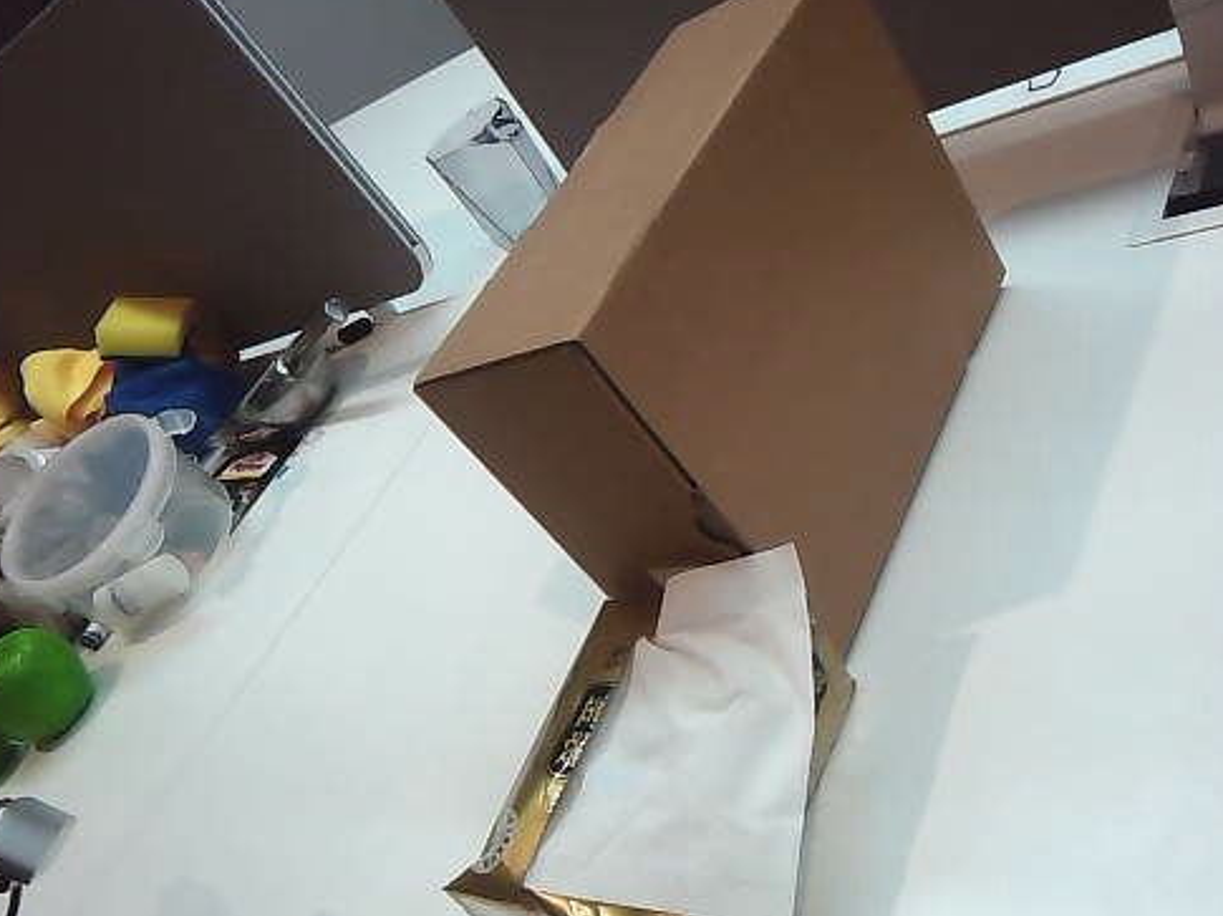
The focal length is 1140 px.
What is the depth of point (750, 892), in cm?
35.0
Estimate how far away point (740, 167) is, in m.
0.405
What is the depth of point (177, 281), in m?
1.076
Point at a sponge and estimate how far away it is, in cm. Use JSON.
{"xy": [134, 326], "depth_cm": 108.3}
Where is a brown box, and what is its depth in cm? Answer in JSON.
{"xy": [707, 367], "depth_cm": 38.7}
